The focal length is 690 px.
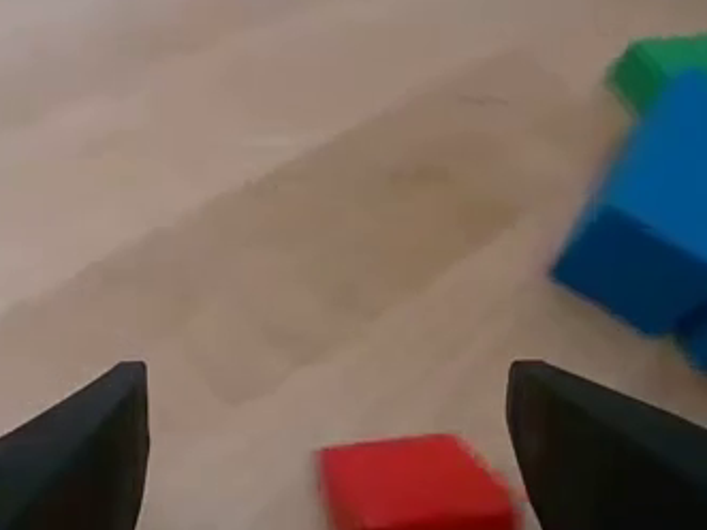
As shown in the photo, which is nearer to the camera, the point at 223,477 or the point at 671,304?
the point at 223,477

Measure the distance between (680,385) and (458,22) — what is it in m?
0.13

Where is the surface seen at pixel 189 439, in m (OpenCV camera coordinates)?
(-0.035, 0.036, 0.141)

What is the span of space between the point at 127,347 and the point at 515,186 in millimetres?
117

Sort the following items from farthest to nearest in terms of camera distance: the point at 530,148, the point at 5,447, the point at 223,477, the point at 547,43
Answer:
the point at 547,43
the point at 530,148
the point at 223,477
the point at 5,447

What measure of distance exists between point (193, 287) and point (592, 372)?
0.10 metres

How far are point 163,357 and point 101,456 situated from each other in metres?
0.07

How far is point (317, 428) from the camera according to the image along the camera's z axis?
14.9cm

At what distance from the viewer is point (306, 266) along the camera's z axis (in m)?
0.17

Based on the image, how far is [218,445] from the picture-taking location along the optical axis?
0.14m

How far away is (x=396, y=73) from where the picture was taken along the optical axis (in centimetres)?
21.6

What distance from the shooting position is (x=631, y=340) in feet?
0.60

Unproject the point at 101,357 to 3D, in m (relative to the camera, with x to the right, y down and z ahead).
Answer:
(-0.055, 0.020, 0.144)

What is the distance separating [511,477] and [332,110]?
0.11 m

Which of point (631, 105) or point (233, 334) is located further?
point (631, 105)

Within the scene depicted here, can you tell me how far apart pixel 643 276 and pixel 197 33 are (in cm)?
13.9

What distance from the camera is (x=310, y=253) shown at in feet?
0.57

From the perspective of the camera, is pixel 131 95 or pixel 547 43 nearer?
pixel 131 95

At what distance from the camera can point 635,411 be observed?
0.292 feet

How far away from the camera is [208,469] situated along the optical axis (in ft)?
0.45

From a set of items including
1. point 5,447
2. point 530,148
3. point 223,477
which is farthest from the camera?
point 530,148

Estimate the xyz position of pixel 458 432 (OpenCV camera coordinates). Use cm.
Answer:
(2.3, 3.7, 15.8)

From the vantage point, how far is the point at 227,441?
143mm
